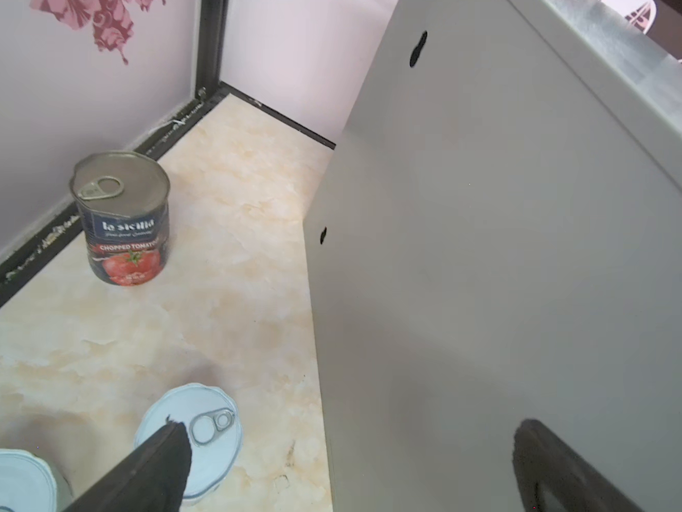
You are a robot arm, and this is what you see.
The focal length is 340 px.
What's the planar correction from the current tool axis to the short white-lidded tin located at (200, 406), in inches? left 4.5, then down 5.4
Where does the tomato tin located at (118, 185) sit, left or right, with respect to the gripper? left
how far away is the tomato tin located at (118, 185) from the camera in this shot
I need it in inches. 11.7
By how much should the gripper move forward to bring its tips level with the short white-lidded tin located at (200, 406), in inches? 5.0
